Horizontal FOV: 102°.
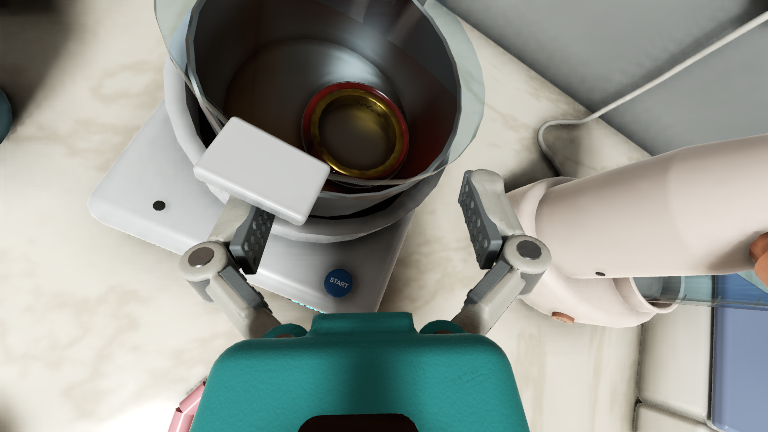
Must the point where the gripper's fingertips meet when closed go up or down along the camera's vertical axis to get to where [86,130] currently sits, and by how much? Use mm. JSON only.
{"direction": "up", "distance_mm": 46}

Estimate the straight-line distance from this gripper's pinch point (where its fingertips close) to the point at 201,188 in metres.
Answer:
0.12

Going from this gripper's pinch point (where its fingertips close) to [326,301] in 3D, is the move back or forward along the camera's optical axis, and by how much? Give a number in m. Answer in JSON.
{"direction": "forward", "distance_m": 0.076}

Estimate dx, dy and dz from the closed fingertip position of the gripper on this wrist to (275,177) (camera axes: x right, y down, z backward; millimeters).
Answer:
(-29, -1, 20)

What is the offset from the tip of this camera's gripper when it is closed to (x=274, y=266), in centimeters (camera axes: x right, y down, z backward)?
(-6.0, 4.2, -6.8)

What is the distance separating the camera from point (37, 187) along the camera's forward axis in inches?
7.72

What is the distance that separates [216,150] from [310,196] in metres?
0.03

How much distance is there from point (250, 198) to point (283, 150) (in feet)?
0.07

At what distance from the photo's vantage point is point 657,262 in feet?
0.60

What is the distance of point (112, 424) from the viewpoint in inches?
7.36

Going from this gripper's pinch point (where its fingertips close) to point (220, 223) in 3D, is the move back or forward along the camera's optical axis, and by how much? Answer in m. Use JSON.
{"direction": "back", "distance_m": 0.023}

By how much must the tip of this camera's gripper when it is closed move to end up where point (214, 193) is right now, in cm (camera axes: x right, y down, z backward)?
(-9.1, -0.1, -5.9)

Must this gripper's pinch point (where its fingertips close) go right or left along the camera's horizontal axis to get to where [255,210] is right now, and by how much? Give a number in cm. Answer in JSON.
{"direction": "left", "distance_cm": 3.6}

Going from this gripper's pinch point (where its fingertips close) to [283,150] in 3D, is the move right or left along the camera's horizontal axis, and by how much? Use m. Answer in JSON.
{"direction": "left", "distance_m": 0.028}

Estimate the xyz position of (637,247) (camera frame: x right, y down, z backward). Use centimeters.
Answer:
(15.2, 1.9, -18.7)

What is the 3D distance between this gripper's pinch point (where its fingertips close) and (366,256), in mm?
97

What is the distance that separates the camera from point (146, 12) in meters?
0.24

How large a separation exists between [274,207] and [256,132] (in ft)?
0.09

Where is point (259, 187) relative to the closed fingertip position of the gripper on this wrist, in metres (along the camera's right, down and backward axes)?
(-0.033, 0.003, 0.023)

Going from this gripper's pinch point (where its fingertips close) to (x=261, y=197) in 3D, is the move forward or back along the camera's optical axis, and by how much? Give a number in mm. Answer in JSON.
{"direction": "back", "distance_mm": 24}
